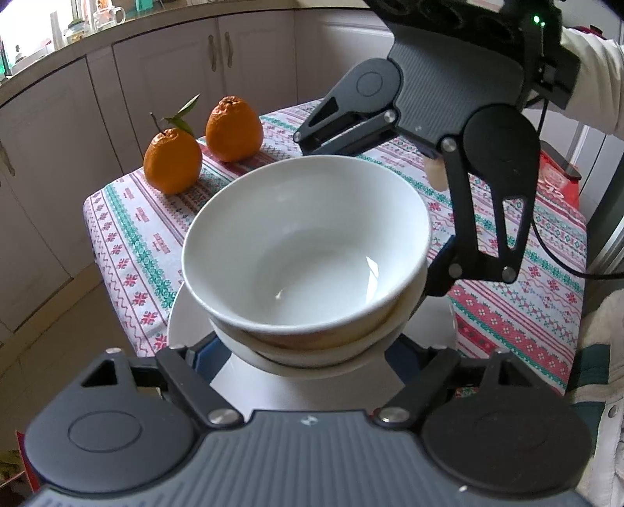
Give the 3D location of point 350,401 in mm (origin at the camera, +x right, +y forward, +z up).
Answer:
(25, 162, -85)

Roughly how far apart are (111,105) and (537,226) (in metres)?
1.076

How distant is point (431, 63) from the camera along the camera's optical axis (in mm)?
123

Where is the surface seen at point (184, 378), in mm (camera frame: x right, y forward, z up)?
(-37, 75, -34)

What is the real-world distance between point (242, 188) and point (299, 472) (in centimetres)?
13.8

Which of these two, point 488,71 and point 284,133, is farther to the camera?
point 284,133

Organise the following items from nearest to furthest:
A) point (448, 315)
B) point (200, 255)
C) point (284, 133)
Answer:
point (200, 255)
point (448, 315)
point (284, 133)

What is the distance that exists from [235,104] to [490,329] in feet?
1.251

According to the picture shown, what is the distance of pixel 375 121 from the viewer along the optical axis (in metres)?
0.151

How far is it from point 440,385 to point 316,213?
116 mm

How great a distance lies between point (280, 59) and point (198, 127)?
465mm

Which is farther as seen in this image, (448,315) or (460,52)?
(448,315)

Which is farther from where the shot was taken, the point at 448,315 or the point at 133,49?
the point at 133,49

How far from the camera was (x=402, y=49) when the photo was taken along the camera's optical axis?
0.432ft

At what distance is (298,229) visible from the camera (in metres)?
0.165

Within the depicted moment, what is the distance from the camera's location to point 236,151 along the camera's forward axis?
36.0 centimetres

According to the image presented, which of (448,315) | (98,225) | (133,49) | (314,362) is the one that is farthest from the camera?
(133,49)

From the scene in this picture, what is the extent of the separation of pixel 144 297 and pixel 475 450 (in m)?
0.266

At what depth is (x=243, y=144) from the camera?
1.174 ft

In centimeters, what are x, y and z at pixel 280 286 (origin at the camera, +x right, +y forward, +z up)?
(-1.5, 15.5, -1.3)

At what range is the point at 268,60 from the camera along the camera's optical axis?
970 millimetres

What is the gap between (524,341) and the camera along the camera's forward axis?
197mm

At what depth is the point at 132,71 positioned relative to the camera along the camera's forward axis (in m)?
0.627
